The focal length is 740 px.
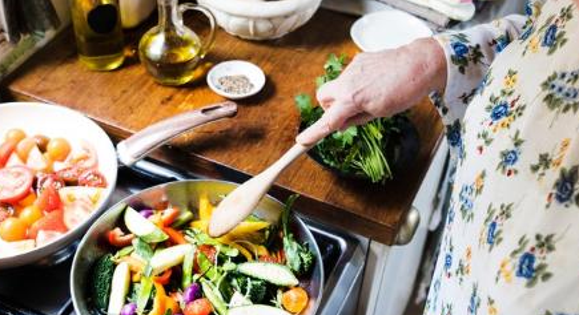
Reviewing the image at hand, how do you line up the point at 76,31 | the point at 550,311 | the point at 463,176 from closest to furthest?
the point at 550,311
the point at 463,176
the point at 76,31

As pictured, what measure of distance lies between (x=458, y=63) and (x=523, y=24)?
0.12 metres

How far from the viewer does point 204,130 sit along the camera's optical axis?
3.84 ft

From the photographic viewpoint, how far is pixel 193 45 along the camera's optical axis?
48.4 inches

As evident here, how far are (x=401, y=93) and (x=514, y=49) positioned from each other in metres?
0.18

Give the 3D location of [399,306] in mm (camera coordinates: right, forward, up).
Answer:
(257, 1727, -347)

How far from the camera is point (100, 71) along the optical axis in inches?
49.8

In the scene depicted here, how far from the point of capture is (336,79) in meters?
1.10

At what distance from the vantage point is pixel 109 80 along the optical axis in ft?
4.10

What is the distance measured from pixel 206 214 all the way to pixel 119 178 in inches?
7.1

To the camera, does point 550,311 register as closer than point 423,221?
Yes

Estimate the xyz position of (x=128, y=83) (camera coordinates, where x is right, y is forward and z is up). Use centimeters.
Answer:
(-27, 125, 13)

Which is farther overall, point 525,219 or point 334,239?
point 334,239

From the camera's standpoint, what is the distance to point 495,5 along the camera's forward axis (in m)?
1.60

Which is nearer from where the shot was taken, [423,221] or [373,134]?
[373,134]

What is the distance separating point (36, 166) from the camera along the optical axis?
3.57 ft

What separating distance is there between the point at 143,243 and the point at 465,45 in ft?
1.68

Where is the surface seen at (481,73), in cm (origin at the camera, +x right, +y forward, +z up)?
(27, 103, 12)

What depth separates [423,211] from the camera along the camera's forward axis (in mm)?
1391

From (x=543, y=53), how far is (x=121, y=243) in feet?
1.90

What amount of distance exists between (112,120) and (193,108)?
0.43 ft

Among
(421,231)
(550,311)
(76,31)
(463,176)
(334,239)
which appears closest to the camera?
(550,311)

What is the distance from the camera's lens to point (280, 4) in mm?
1276
